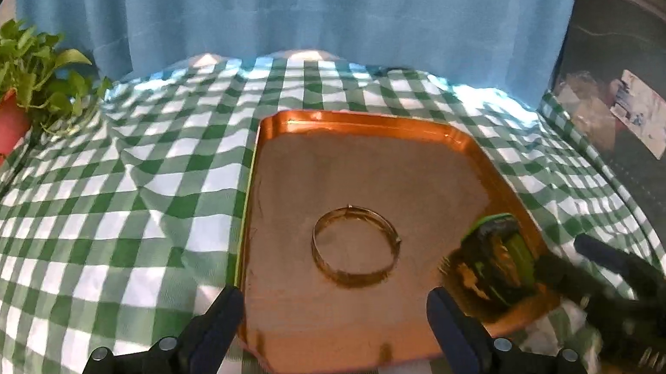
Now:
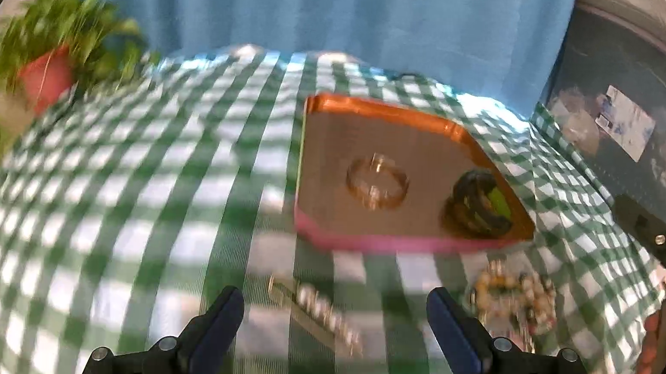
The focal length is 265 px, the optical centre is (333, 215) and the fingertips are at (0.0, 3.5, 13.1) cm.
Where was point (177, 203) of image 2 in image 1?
[109, 304]
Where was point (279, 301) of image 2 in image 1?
out of view
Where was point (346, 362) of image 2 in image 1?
out of view
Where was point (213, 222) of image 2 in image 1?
[144, 333]
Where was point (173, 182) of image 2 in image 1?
[105, 272]
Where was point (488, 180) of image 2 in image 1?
[507, 228]
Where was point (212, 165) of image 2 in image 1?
[143, 243]
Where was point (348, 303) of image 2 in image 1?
out of view
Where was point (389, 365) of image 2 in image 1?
out of view
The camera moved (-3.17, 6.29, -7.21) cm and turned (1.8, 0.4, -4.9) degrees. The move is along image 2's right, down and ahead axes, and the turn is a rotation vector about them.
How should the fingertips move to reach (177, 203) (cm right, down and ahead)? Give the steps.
Match in image 1: (109, 304)
Lens distortion: too large to triangulate
Depth by eye ≈ 19.8 cm
Right of the camera ≈ -13.3 cm
Down from the camera ≈ -1.0 cm
Offset = (right, down, depth) − fingertips = (-13.3, -1.0, 19.8) − (0.0, 3.5, 13.1) = (-13.3, -4.5, 6.7) cm
Would the fingertips close on that exact spot? no
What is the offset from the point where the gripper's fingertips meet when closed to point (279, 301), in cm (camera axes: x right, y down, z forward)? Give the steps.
Match in image 1: out of view, so can't triangulate
Depth by eye ≈ 16.0 cm
Right of the camera ≈ -3.5 cm
Down from the camera ≈ 5.5 cm
Offset = (right, down, depth) − fingertips = (-3.5, 5.5, 16.0) − (0.0, 3.5, 13.1) = (-3.5, 2.0, 2.9) cm
Would the fingertips close on that exact spot? no
